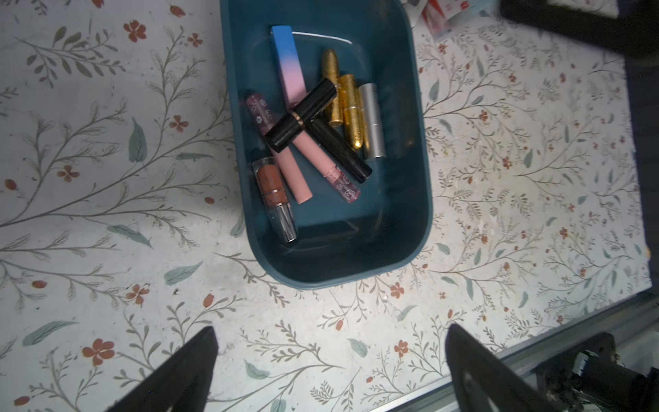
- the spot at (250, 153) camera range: 22.3 cm
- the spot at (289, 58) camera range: 21.8 cm
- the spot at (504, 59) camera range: 35.1 cm
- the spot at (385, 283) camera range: 27.0 cm
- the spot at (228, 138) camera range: 22.1 cm
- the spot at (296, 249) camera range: 23.2 cm
